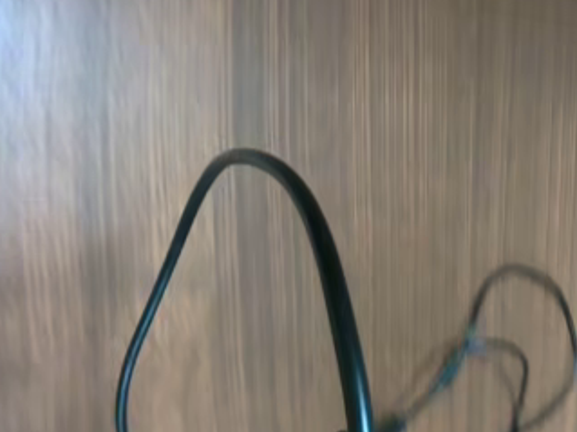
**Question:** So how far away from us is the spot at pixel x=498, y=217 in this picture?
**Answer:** Roughly 0.351 meters from the viewpoint.

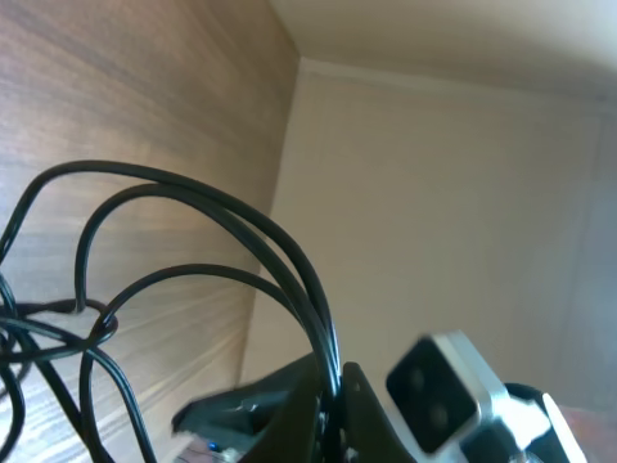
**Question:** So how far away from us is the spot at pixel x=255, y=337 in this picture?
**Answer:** Roughly 0.925 meters from the viewpoint.

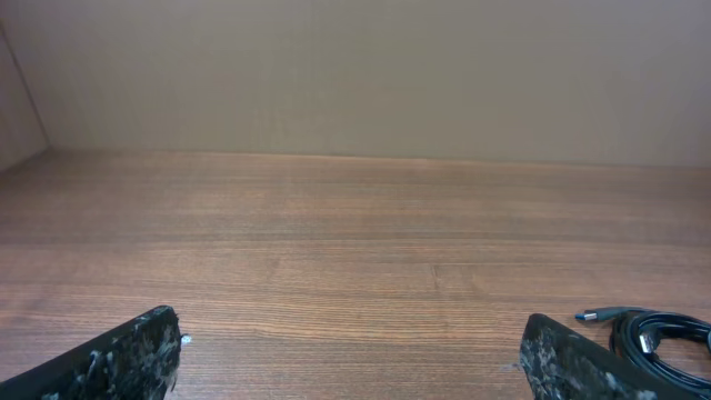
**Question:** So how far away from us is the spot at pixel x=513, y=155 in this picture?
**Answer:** Roughly 0.622 meters from the viewpoint.

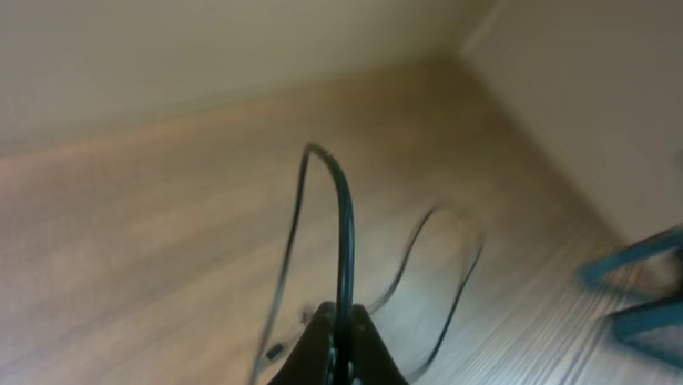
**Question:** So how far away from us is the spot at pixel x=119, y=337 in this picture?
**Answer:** Roughly 0.366 meters from the viewpoint.

